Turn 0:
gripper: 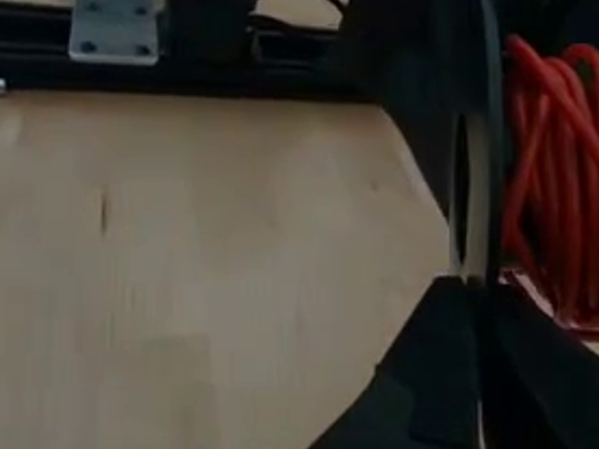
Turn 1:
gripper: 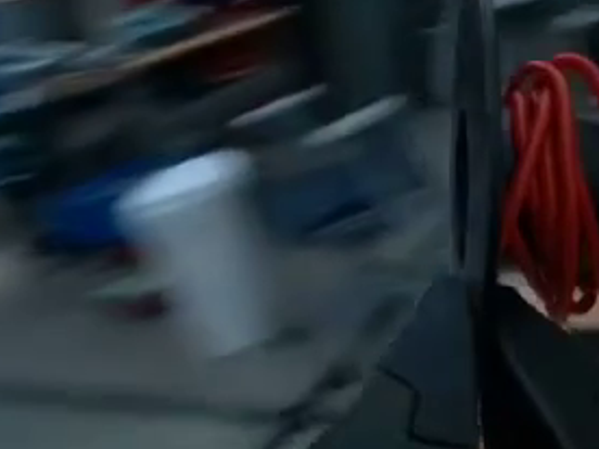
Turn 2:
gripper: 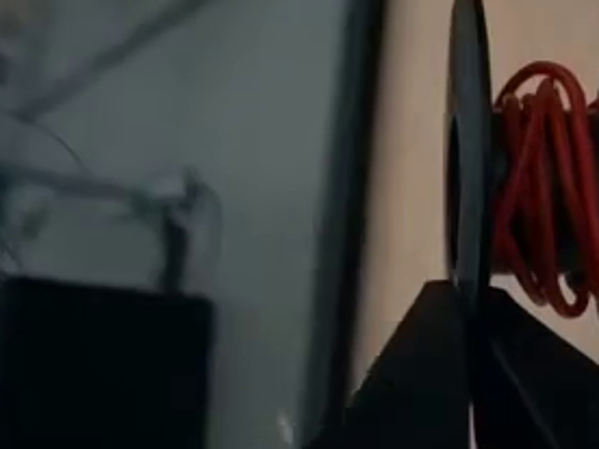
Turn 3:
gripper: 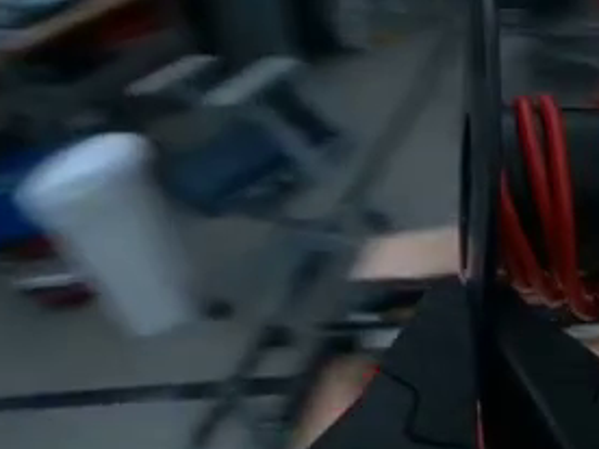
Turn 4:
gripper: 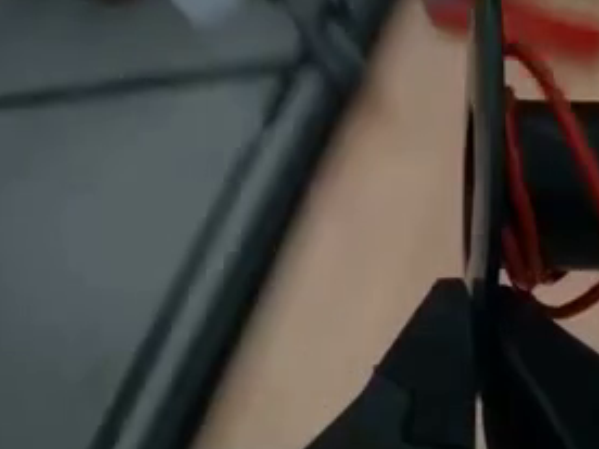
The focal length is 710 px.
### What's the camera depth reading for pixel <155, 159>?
211.4 cm

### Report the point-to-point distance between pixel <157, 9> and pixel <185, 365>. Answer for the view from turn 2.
166.9 cm

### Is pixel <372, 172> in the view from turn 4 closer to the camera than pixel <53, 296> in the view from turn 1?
yes

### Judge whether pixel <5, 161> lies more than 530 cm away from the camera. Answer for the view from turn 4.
no

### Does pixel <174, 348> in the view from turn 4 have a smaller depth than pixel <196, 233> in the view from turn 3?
yes

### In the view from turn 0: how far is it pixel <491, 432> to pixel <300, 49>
42.6 cm

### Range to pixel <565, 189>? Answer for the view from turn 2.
10.1 cm

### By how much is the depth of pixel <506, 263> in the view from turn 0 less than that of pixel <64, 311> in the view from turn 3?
293.8 cm

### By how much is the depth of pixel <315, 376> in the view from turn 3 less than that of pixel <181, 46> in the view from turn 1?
323.6 cm

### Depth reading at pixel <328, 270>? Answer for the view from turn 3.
236.8 cm

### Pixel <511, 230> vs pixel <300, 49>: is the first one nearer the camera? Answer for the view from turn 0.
yes

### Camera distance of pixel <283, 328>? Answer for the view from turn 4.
39.4 cm

